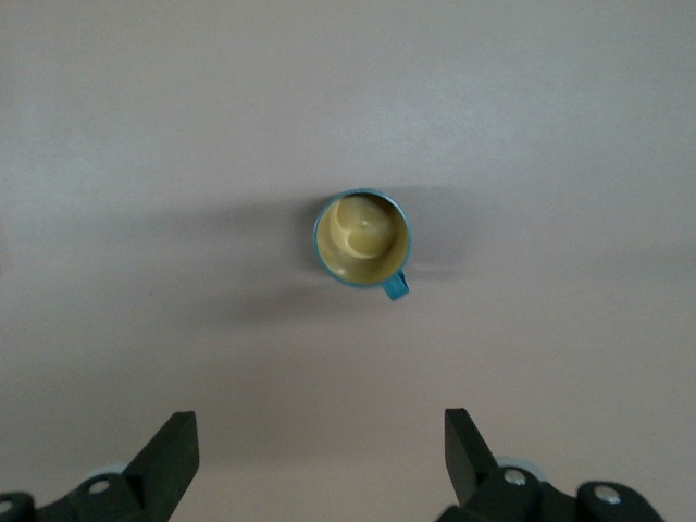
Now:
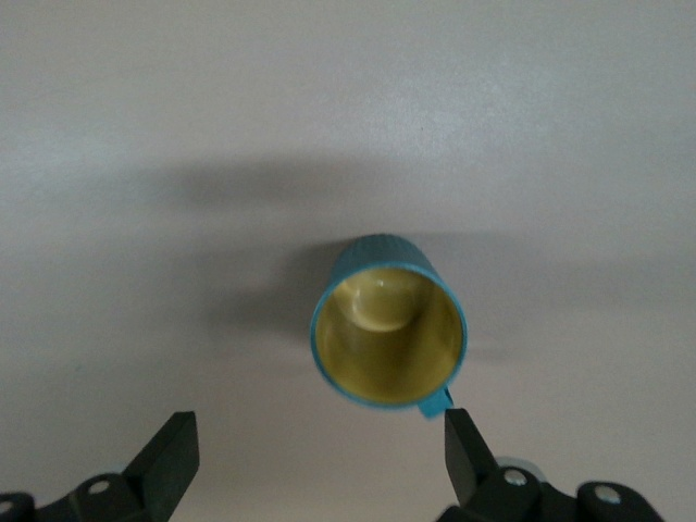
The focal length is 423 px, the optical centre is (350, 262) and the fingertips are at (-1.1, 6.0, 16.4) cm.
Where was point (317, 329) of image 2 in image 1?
[318, 239]
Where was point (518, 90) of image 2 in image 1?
[451, 87]
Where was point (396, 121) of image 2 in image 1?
[369, 109]
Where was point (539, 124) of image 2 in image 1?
[467, 109]
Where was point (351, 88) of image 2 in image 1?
[339, 89]
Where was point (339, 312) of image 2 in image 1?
[335, 244]
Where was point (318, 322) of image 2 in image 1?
[321, 237]
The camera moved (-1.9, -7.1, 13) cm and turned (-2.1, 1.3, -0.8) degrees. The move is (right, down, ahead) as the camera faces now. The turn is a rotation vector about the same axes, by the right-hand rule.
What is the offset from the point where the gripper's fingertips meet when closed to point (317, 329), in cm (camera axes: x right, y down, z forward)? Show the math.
In image 1: (318, 239)
Lens distortion: small
With the camera's turn undone = (318, 239) rotated by (2.1, -1.3, 0.8) degrees = (309, 223)
Disparity in y = 223 - 329 = -106 px
Pixels from centre = 223 - 262 = -39 px
Depth = (focal length · move down - pixels from centre · move ahead) / disparity = (423 · (-7.1) - (-39) · 13) / (-106) = (-3003.3 - (-507)) / (-106) = -2496.3 / (-106) = 23.6 cm
Right of the camera = (x - centre x) · depth / focal length = (317 - 350) · 23.6 / 423 = -1.8 cm
Down from the camera = (y - centre y) · depth / focal length = (329 - 262) · 23.6 / 423 = 3.7 cm
Offset = (right, down, depth) - fingertips = (-1.8, 3.7, 23.6) - (-1.1, 6.0, 16.4) = (-0.7, -2.3, 7.2) cm
Is that point where the fingertips would close? no
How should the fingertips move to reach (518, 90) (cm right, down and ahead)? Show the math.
In image 1: (451, 87)
Lens distortion: small
With the camera's turn undone = (451, 87) rotated by (2.1, -1.3, 0.8) degrees = (445, 71)
Disparity in x = 445 - 518 = -73 px
Pixels from centre = 445 - 350 = 95 px
Depth = (focal length · move right - pixels from centre · move ahead) / disparity = (423 · (-1.9) - 95 · 13) / (-73) = (-803.7 - 1235) / (-73) = -2038.7 / (-73) = 27.9 cm
Right of the camera ≈ 11.2 cm
Down from the camera ≈ -11.5 cm
Offset = (right, down, depth) - fingertips = (11.2, -11.5, 27.9) - (-1.1, 6.0, 16.4) = (12.3, -17.5, 11.5) cm
Is that point where the fingertips would close? no
